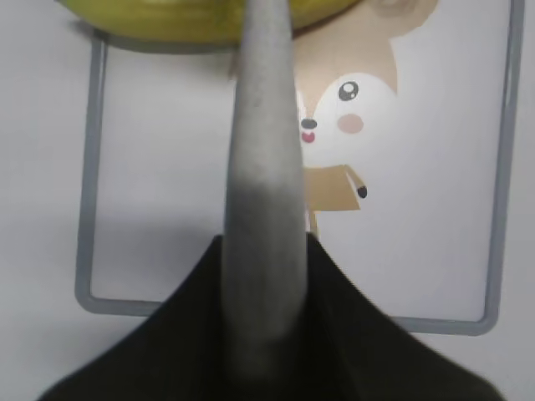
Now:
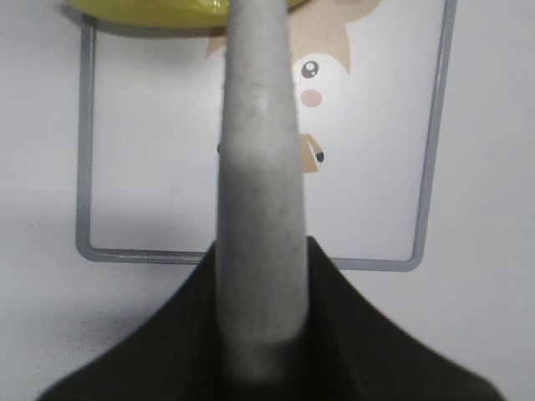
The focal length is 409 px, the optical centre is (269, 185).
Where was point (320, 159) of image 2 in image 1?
[362, 195]
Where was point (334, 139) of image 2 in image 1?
[378, 172]
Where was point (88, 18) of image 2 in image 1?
[99, 33]
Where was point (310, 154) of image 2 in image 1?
[350, 189]
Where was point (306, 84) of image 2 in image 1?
[344, 108]
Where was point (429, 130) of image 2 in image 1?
[495, 162]
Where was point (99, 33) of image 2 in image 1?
[110, 48]
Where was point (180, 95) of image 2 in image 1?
[198, 119]
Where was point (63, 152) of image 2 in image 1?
[67, 182]
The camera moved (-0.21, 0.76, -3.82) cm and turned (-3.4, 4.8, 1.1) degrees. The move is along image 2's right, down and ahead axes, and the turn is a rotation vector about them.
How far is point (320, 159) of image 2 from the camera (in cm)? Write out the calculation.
In image 1: (362, 195)
Lens distortion: small
Corrected for the turn = (362, 195) rotated by (3.4, -4.8, -1.1) degrees = (327, 169)
Parallax in y = 169 - 159 = 10 px
Pixels from centre = 169 - 185 = -16 px
Depth = (focal length × move down - pixels from centre × move ahead) / parallax = (409 × 0.76 - (-16) × (-3.82)) / 10 = (310.84 - 61.12) / 10 = 249.72 / 10 = 25.0 cm
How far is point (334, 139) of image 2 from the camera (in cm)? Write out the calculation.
In image 1: (378, 172)
Lens distortion: small
Corrected for the turn = (378, 172) rotated by (3.4, -4.8, -1.1) degrees = (342, 146)
Parallax in x = 342 - 334 = 8 px, too small to triangulate
Estimated depth ≈ 25.8 cm
